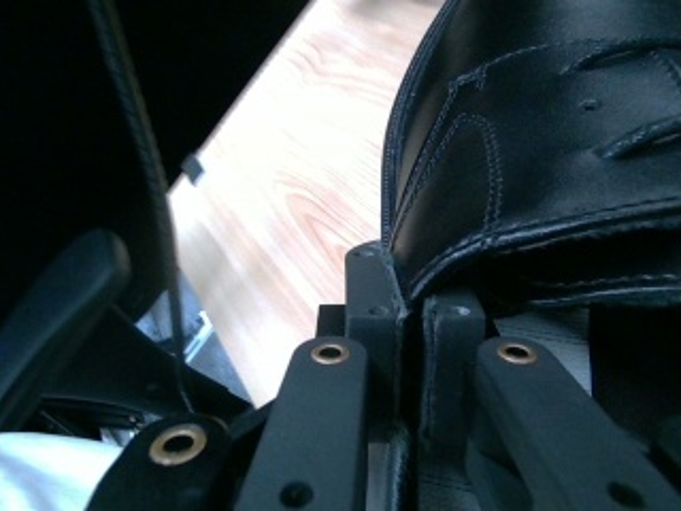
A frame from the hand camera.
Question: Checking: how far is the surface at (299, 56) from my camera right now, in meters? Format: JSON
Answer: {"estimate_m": 0.480}

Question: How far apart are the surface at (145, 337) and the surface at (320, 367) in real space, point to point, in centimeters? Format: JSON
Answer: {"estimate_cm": 43.6}

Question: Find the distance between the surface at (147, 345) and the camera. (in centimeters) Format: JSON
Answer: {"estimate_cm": 46.0}

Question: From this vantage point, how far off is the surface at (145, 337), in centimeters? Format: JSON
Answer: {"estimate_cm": 45.9}

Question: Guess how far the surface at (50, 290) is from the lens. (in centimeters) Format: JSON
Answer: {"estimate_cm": 39.3}

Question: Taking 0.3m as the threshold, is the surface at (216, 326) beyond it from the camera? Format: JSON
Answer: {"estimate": true}

